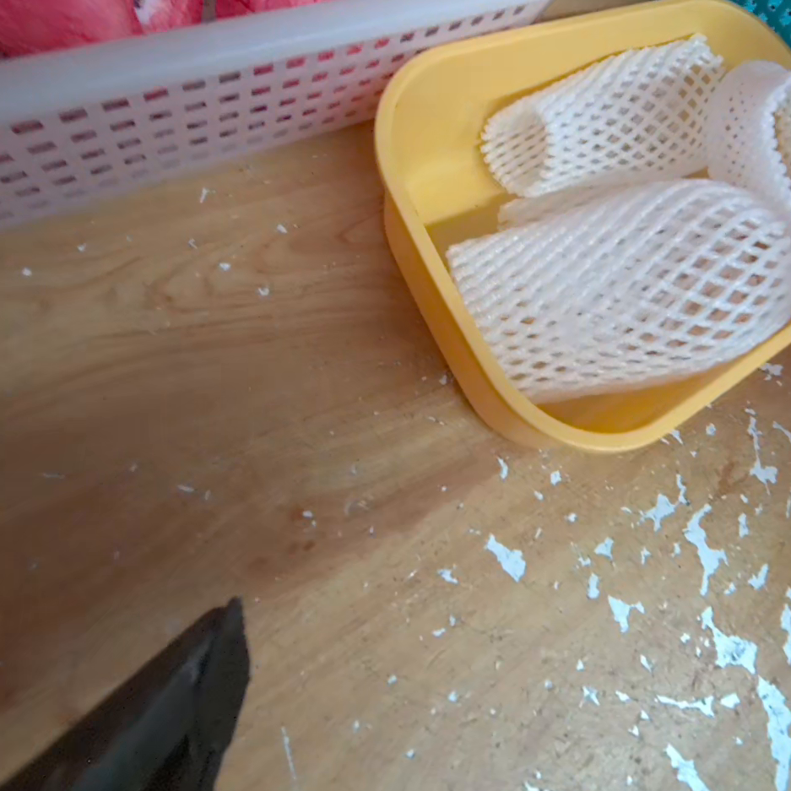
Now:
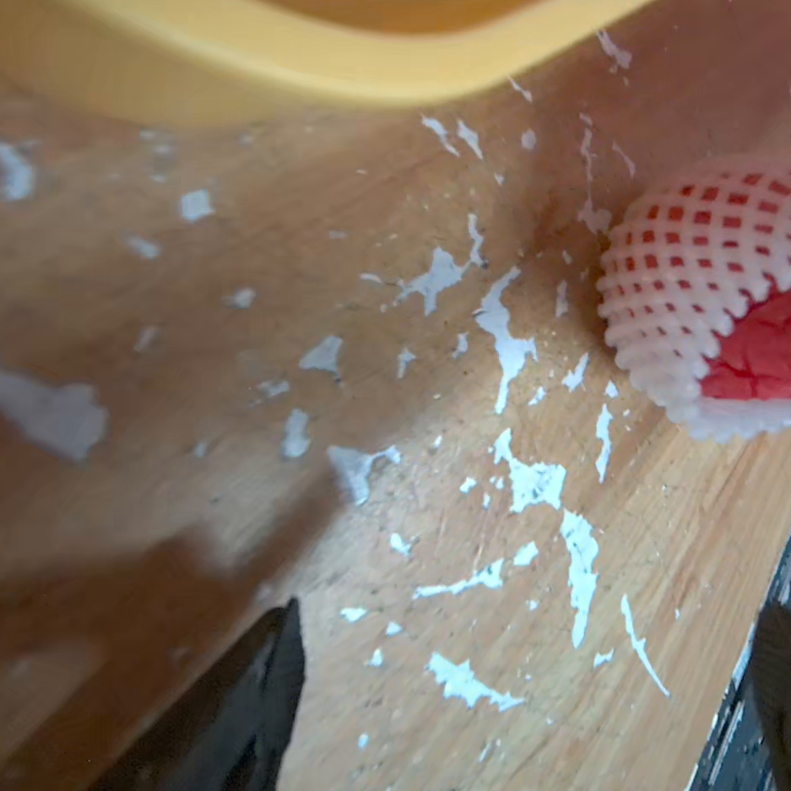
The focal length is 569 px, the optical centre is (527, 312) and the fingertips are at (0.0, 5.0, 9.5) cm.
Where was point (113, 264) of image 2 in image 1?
[529, 502]
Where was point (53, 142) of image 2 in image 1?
[513, 456]
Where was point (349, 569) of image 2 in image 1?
[620, 669]
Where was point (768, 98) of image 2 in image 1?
out of view
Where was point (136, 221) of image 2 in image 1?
[536, 484]
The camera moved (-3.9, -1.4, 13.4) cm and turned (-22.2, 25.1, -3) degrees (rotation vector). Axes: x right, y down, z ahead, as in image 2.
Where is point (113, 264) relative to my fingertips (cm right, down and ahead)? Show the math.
In image 1: (529, 502)
Lens distortion: small
With the camera's turn undone = (529, 502) rotated by (22.2, -25.1, 3) degrees = (262, 272)
Disparity in x = 262 − 113 = 149 px
Pixels from centre = 262 − 527 = -265 px
Depth = (focal length × move right − pixels from centre × move ahead) / disparity = (569 × (-3.9) − (-265) × 13.4) / 149 = (-2219.1 − (-3551)) / 149 = 1331.9 / 149 = 8.9 cm
Right of the camera = (x − centre x) × depth / focal length = (113 − 527) × 8.9 / 569 = -6.5 cm
Down from the camera = (y − centre y) × depth / focal length = (264 − 312) × 8.9 / 569 = -0.8 cm
Offset = (right, down, depth) − fingertips = (-6.5, -0.8, 8.9) − (0.0, 5.0, 9.5) = (-6.5, -5.8, -0.6) cm
Is that point where the fingertips would close? no
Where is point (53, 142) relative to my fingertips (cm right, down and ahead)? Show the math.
In image 1: (513, 456)
Lens distortion: small
With the camera's turn undone = (513, 456) rotated by (22.2, -25.1, 3) degrees = (241, 224)
Disparity in x = 241 − 53 = 188 px
Pixels from centre = 241 − 527 = -286 px
Depth = (focal length × move right − pixels from centre × move ahead) / disparity = (569 × (-3.9) − (-286) × 13.4) / 188 = (-2219.1 − (-3832.4)) / 188 = 1613.3 / 188 = 8.6 cm
Right of the camera ≈ -7.2 cm
Down from the camera ≈ -2.4 cm
Offset = (right, down, depth) − fingertips = (-7.2, -2.4, 8.6) − (0.0, 5.0, 9.5) = (-7.2, -7.4, -0.9) cm
Is that point where the fingertips would close? no
